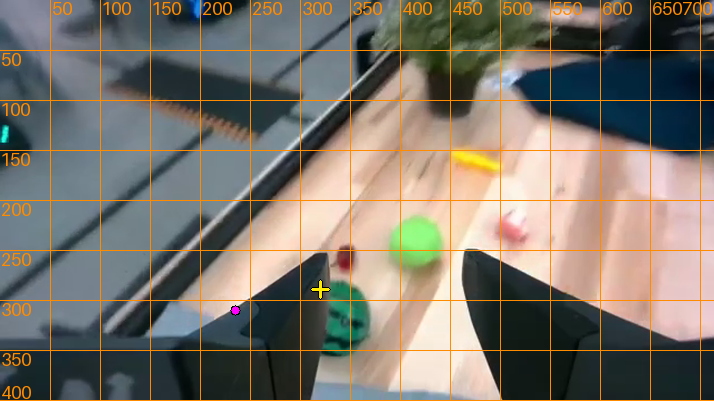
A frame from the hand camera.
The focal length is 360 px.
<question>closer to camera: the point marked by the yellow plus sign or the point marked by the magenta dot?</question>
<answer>the point marked by the magenta dot</answer>
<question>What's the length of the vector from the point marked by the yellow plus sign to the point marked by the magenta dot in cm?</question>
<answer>2.5 cm</answer>
